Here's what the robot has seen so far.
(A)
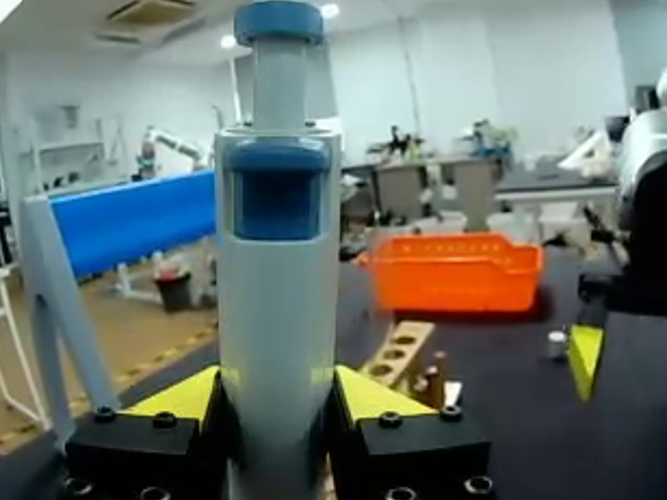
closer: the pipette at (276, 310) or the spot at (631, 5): pipette at (276, 310)
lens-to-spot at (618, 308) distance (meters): 0.27
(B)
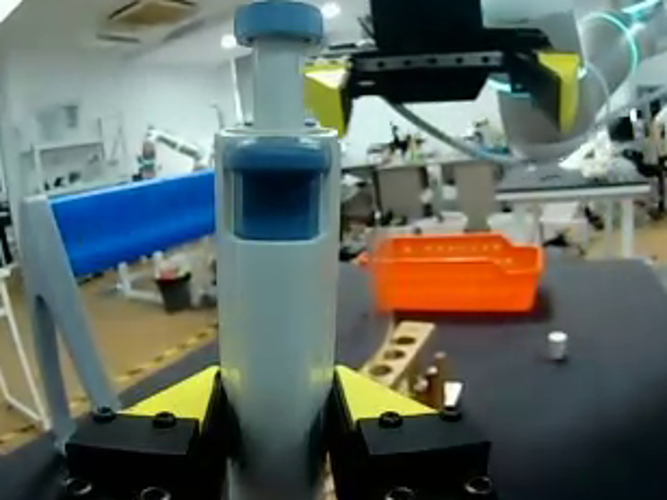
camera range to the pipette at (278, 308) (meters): 0.09
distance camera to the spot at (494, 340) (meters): 0.59
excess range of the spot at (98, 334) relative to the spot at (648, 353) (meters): 2.33
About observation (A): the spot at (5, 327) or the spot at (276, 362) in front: spot at (276, 362)
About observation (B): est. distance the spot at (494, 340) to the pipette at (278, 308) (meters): 0.56
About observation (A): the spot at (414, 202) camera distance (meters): 4.24
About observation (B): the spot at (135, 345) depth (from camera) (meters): 2.59
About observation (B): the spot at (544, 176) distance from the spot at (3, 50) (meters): 5.04
